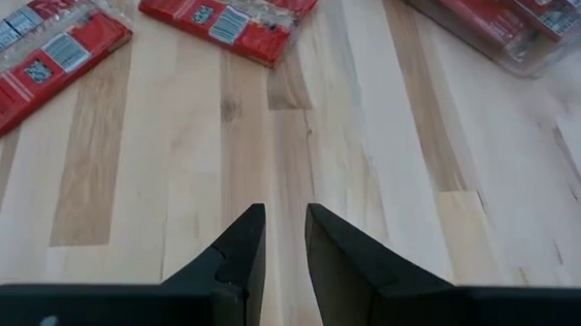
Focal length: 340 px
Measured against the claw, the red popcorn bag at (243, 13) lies left.
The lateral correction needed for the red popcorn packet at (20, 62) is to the left.
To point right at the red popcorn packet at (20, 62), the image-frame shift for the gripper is up.
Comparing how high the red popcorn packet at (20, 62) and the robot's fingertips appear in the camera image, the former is higher.
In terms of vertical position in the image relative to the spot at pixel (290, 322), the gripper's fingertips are further up.
